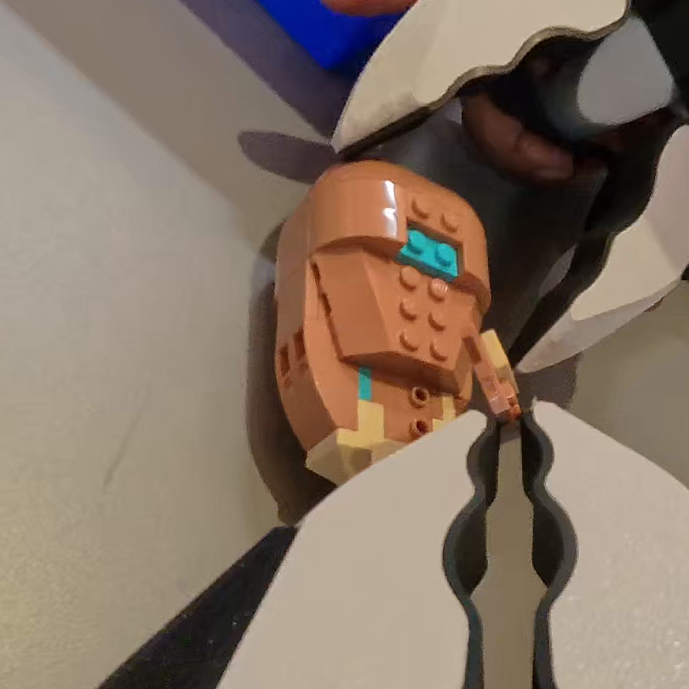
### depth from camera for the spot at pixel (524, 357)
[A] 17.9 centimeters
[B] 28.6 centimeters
A

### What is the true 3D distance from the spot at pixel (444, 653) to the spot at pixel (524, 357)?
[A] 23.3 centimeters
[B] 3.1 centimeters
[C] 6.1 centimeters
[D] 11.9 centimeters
D

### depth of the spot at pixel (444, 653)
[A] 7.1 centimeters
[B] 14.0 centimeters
A

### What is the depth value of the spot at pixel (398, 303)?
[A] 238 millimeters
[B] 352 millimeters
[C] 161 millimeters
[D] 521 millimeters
C

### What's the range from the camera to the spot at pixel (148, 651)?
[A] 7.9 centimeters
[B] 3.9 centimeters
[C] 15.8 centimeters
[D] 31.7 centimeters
A

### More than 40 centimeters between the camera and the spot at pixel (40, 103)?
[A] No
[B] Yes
A

